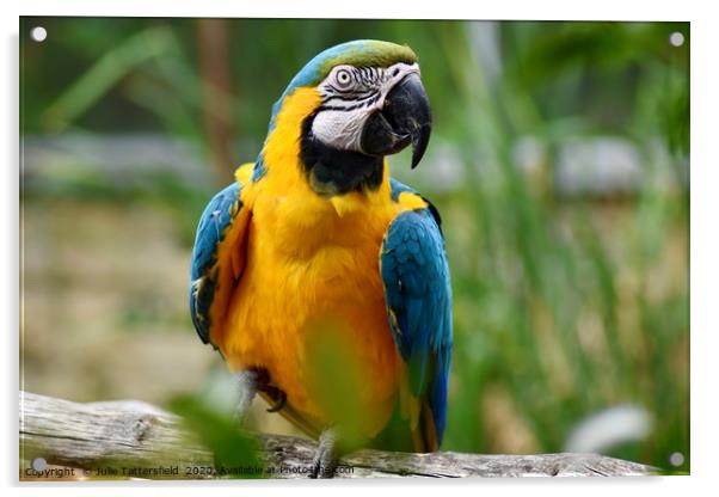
How far back from the lens is the macaw parrot in feet?

approx. 4.3 feet

I need to know if the point at [651, 160] is closer than 10 feet to the camera. Write 1 for yes and 0 for no.

1

Okay, the point at [343, 96] versus the point at [130, 319]: which one's closer to the camera?

the point at [343, 96]

